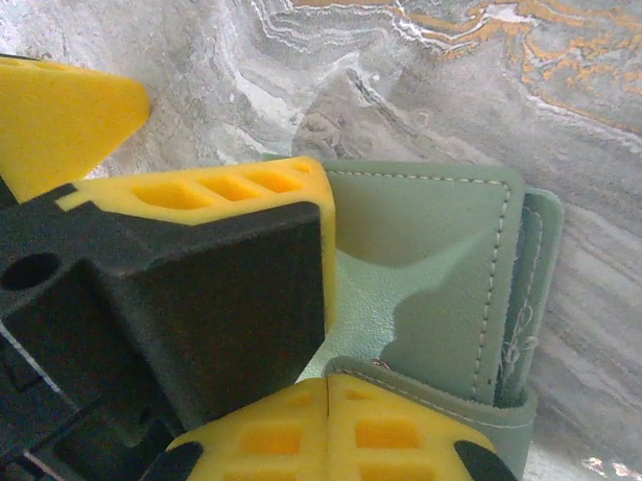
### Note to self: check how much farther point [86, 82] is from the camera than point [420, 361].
4.7 centimeters.

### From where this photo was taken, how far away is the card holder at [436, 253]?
8.8 centimeters.

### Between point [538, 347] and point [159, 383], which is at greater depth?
Point [538, 347].

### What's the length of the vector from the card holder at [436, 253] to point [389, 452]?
4.2 centimeters.

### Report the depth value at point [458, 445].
6.2 centimeters.

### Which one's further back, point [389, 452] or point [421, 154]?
Point [421, 154].

